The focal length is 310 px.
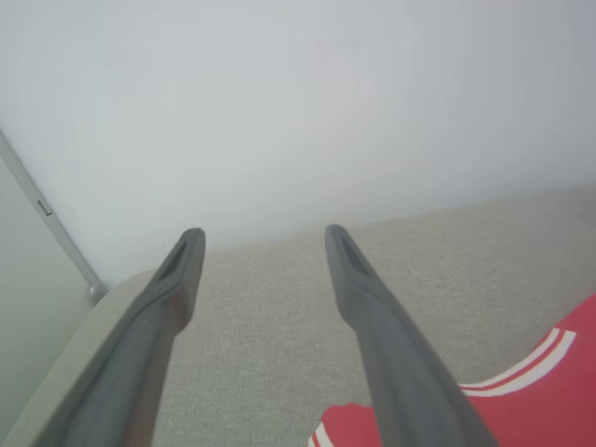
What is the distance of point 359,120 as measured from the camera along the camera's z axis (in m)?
0.558

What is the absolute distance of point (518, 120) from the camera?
0.569 metres

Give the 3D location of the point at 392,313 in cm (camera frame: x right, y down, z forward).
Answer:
(2.2, 2.2, 7.4)

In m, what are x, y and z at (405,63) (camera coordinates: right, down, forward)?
(0.181, -0.271, 0.514)

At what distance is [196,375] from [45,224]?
535mm

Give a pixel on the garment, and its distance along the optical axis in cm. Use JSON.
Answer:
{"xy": [567, 384], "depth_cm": 22.3}

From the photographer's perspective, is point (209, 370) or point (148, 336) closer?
point (148, 336)

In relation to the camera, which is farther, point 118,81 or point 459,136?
point 459,136

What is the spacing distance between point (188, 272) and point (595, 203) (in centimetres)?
56.1

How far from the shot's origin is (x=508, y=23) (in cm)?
49.1

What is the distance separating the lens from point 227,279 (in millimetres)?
435

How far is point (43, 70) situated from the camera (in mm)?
483

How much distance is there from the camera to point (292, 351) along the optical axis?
1.001 ft

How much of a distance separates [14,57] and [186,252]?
664 mm

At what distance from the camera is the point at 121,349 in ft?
0.197

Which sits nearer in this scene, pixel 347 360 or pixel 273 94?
pixel 347 360

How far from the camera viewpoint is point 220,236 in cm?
66.7

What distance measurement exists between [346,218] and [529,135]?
37.9 cm
